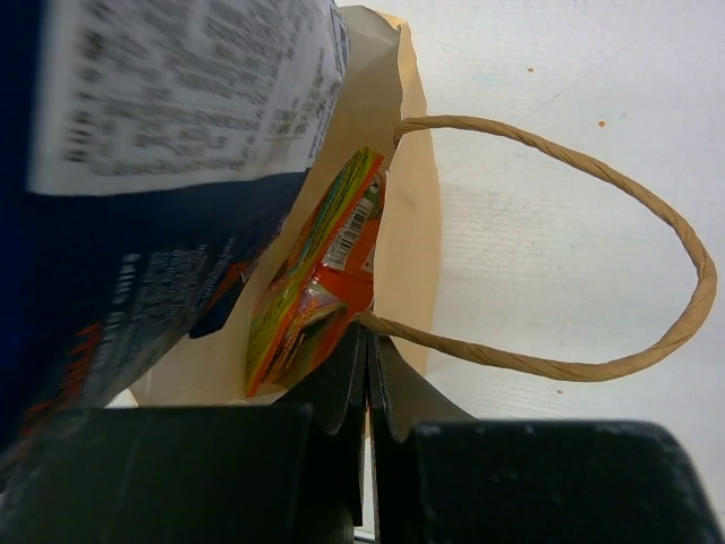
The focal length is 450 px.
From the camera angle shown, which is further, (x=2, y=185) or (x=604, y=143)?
(x=604, y=143)

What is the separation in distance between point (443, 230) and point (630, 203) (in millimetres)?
134

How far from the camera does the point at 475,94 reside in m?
0.34

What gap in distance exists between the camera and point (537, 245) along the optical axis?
0.33m

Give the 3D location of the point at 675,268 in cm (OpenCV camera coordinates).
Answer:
(21.3, -0.8, 30.9)

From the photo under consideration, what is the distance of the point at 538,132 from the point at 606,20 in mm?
94

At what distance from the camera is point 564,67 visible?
327mm

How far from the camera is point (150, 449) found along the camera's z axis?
0.03 meters

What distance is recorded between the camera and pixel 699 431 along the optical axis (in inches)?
11.91

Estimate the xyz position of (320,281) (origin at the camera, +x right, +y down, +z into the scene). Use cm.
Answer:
(-2.3, 0.1, 20.0)

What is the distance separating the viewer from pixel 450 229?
1.103ft

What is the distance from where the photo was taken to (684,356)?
30.6 cm

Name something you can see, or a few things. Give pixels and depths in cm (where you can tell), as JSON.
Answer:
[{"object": "blue bag", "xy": [147, 171]}, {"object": "orange packet", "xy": [317, 285], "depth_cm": 20.0}]

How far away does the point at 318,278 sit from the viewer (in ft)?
0.65

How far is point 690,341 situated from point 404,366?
11.60 inches

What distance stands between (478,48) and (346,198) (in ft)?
0.74
